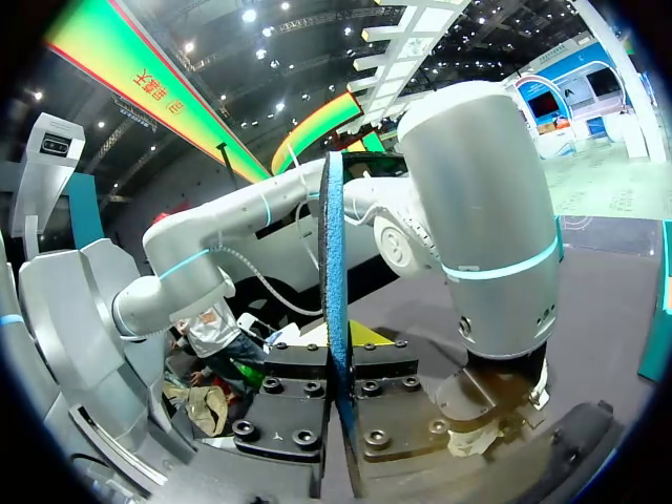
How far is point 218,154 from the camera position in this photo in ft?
18.743

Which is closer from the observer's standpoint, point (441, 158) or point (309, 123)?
point (441, 158)

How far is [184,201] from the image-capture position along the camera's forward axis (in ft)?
18.531

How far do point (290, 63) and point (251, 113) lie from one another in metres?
1.995

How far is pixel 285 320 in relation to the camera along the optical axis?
271.6 cm

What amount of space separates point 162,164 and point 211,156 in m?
1.782

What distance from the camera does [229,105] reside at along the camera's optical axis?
4825mm

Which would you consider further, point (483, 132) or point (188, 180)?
point (188, 180)

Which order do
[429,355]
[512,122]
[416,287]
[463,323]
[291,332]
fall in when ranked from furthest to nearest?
[291,332] → [416,287] → [429,355] → [463,323] → [512,122]

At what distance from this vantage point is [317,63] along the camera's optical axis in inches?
188.37

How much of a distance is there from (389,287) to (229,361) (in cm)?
117.1

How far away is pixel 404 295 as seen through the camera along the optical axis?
83.9 centimetres

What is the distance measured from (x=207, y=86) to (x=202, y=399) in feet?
20.413

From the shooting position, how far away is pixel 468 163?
97mm

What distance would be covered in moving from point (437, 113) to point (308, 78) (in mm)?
7060

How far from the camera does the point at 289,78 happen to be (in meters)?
4.933

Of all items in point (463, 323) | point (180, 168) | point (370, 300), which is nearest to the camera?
point (463, 323)

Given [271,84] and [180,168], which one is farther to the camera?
[180,168]

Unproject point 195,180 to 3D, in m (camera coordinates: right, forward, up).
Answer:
(-4.508, 5.687, 1.927)

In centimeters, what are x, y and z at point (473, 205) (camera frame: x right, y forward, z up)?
(7.0, 10.2, 2.0)

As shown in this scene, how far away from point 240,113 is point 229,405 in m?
6.881

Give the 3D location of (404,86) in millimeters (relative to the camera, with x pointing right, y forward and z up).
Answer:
(2258, 6247, 5489)

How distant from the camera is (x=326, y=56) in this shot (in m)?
4.608
